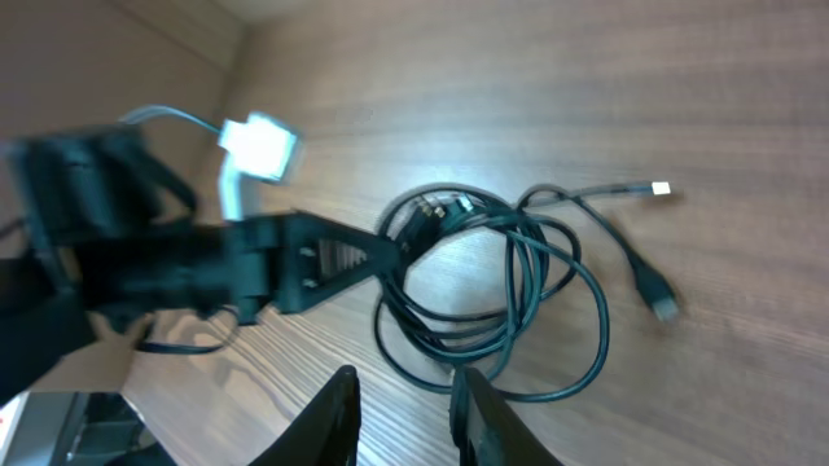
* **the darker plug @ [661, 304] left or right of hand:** right
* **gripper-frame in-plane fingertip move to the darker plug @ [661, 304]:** 0.182 m to the right and 0.103 m down
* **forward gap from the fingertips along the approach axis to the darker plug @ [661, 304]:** 0.184 m
